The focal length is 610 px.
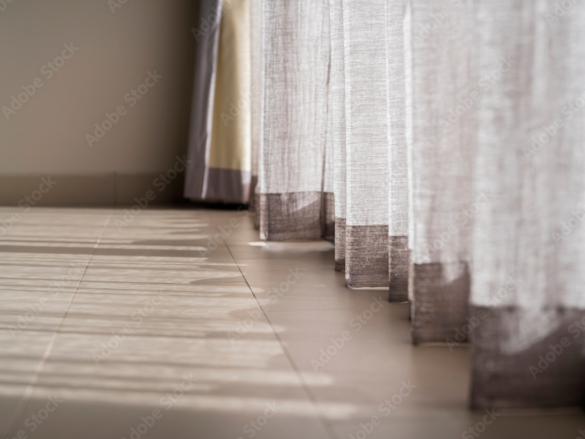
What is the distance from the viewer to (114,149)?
3.34 m

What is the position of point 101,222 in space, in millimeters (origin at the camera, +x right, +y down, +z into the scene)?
(-798, 11, 2539)

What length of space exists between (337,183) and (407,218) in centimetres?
34

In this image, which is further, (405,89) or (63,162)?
(63,162)

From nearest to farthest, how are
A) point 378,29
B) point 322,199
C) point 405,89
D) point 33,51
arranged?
point 405,89, point 378,29, point 322,199, point 33,51

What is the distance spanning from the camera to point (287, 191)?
71.5 inches

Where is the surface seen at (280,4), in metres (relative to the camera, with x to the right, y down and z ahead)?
(-0.03, -0.63, 1.78)

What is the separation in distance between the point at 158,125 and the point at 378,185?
2.37m

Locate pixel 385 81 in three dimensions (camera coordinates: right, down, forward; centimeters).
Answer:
(19, -27, 121)

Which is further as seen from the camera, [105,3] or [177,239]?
[105,3]

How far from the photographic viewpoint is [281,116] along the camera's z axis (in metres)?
1.81

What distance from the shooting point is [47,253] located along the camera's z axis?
1.73m

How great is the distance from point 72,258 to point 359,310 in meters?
0.92

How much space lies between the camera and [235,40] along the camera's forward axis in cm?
289

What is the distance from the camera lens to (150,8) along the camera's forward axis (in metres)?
3.30

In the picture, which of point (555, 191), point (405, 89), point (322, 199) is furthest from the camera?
point (322, 199)

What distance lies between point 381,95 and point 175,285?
598 millimetres

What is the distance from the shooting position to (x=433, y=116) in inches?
34.9

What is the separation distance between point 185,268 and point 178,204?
1.87 meters

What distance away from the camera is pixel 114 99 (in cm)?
333

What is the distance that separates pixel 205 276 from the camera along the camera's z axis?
1429mm

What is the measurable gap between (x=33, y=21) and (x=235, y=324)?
2.84m

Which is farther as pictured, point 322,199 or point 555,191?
point 322,199
